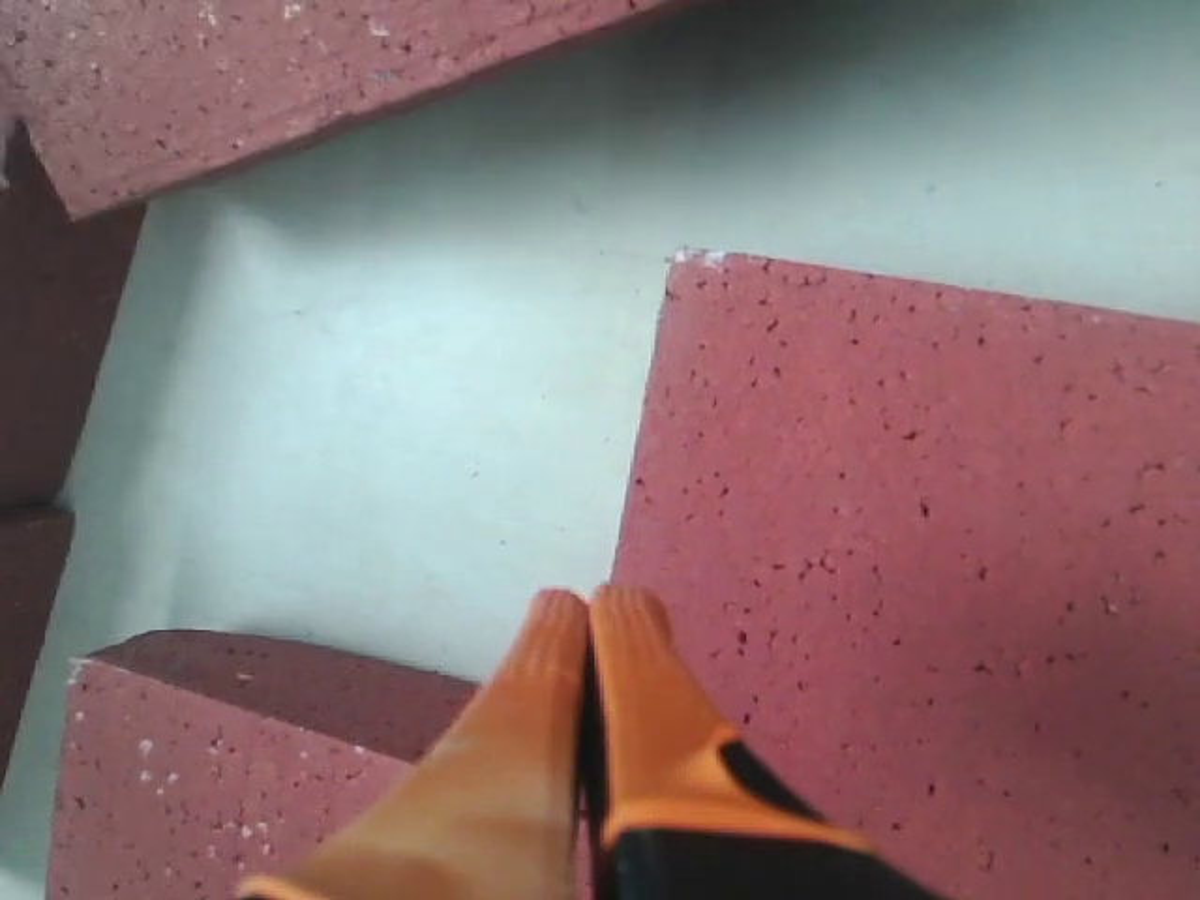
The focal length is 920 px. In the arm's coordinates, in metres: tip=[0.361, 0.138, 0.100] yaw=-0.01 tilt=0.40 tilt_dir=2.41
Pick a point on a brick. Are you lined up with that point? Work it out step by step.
Brick: pixel (914, 501)
Going straight down, the gripper lands at: (691, 542)
Gap right in the picture ~ 0.042 m
Gap up in the picture ~ 0.011 m
Picture right, in the arm's axes = (cos(yaw), sin(yaw)) = (cos(-0.01), sin(-0.01)) = (1.000, -0.010)
Picture up, in the arm's axes = (-sin(yaw), cos(yaw)) = (0.010, 1.000)
Move = gap right * picture right + gap up * picture up = 0.042 * (1.000, -0.010) + 0.011 * (0.010, 1.000) = (0.042, 0.011) m
Goal = tip + move = (0.361, 0.138) + (0.042, 0.011) = (0.403, 0.149) m
Distance to move = sqrt(0.042**2 + 0.011**2) = 0.043 m
Lined up (within 0.02 m)? 0.043 >= 0.02, so no
